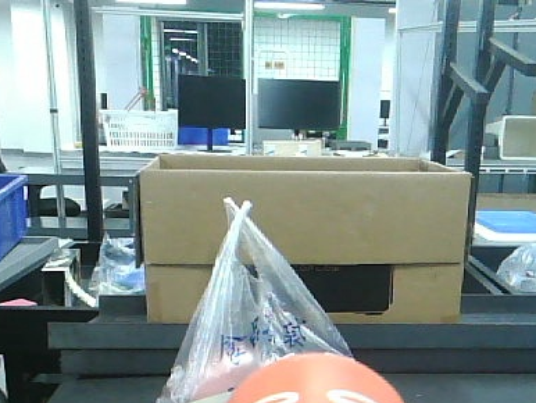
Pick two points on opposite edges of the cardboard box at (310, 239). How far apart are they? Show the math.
Physical size ≈ 44.2 cm
Opposite edges: (142, 239), (464, 239)
Size in pixels = 464 − 142 = 322 px
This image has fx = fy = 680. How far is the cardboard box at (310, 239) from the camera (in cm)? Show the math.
Distance from the camera = focal length × physical size / size in pixels = 680 × 44.2 / 322 = 93.3 cm
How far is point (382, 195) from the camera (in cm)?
93.1
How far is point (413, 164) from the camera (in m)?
1.092
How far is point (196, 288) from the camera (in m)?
0.929
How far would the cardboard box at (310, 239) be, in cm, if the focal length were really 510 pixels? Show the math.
Distance from the camera = focal length × physical size / size in pixels = 510 × 44.2 / 322 = 70.0 cm
